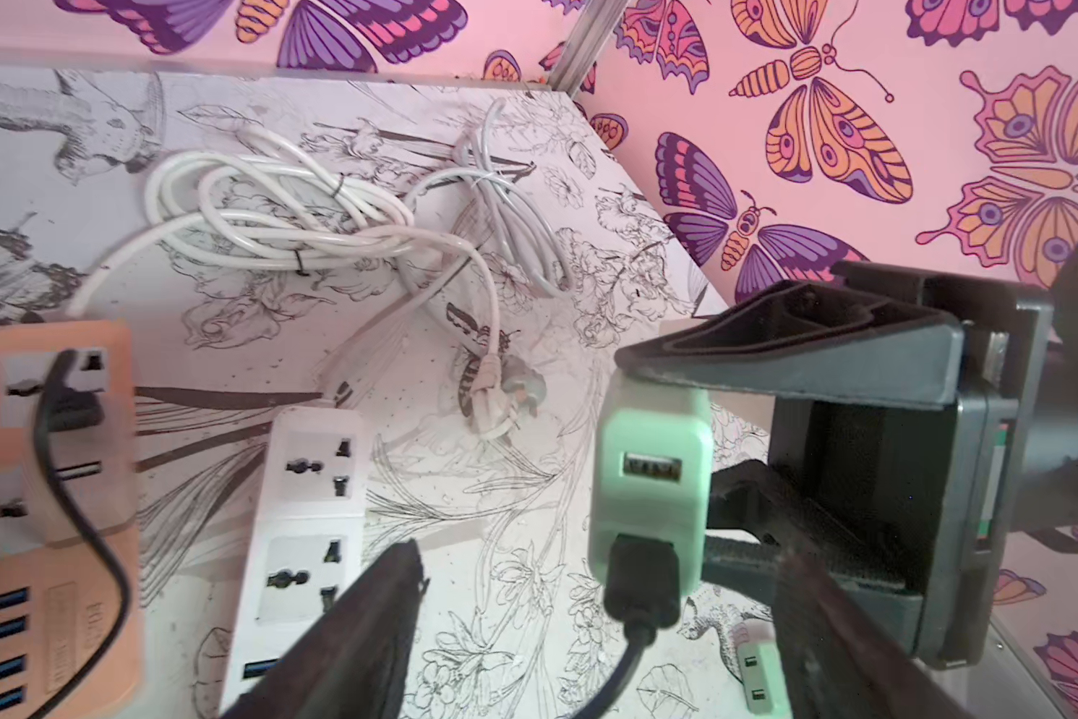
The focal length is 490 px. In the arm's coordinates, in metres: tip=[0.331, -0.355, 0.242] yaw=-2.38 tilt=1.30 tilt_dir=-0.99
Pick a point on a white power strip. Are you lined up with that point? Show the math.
White power strip: at (305, 534)
Where the gripper would land if lowered vertically: (348, 712)
Offset right in the picture ≈ -0.047 m
Offset up in the picture ≈ 0.059 m
Picture right, in the arm's axes = (cos(yaw), sin(yaw)) = (cos(-2.38), sin(-2.38)) = (-0.724, -0.690)
Picture up, in the arm's axes = (-sin(yaw), cos(yaw)) = (0.690, -0.724)
Move = offset right × picture right + offset up × picture up = -0.047 × (-0.724, -0.690) + 0.059 × (0.690, -0.724) = (0.075, -0.010) m
New position = tip + move = (0.331, -0.355) + (0.075, -0.010) = (0.406, -0.365) m
Length of the move = √(0.075² + (-0.010)²) = 0.076 m
Lined up (within 0.02 m)? 0.076 ≥ 0.02, so no
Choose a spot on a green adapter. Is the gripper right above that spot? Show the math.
Green adapter: at (650, 472)
Where the gripper would land if lowered vertically: (348, 712)
Offset right in the picture ≈ 0.007 m
Offset up in the picture ≈ 0.018 m
Picture right, in the arm's axes = (cos(yaw), sin(yaw)) = (cos(-2.38), sin(-2.38)) = (-0.724, -0.690)
Picture up, in the arm's axes = (-sin(yaw), cos(yaw)) = (0.690, -0.724)
Move = offset right × picture right + offset up × picture up = 0.007 × (-0.724, -0.690) + 0.018 × (0.690, -0.724) = (0.007, -0.018) m
New position = tip + move = (0.331, -0.355) + (0.007, -0.018) = (0.338, -0.373) m
Length of the move = √(0.007² + (-0.018)²) = 0.019 m
Lined up (within 0.02 m)? 0.019 < 0.02, so yes
